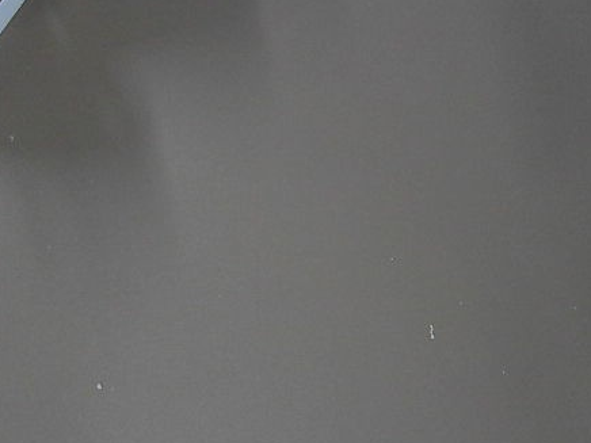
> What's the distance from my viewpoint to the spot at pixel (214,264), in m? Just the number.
0.353
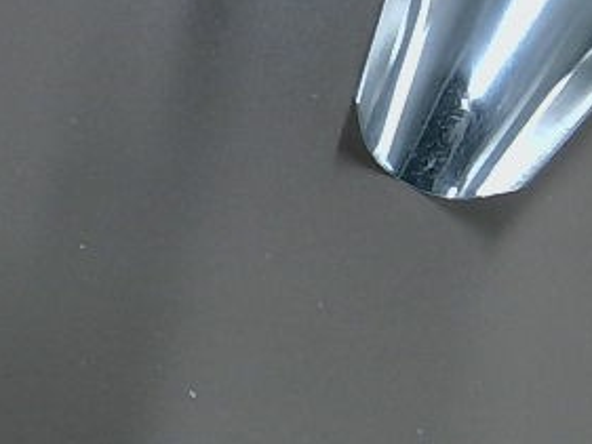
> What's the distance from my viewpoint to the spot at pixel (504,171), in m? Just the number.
0.359
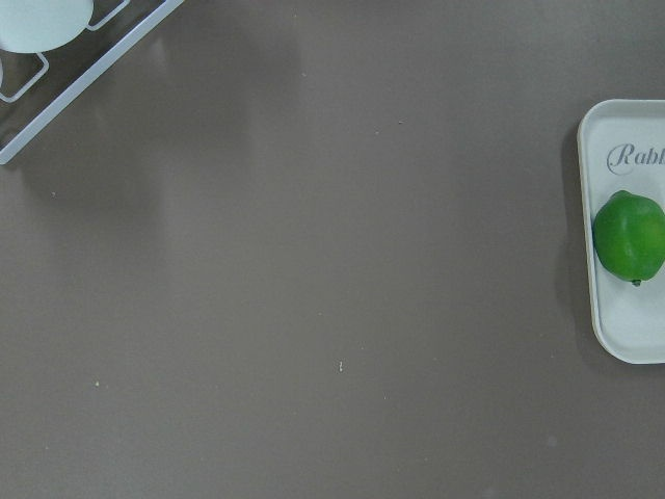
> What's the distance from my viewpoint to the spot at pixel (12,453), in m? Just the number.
0.369
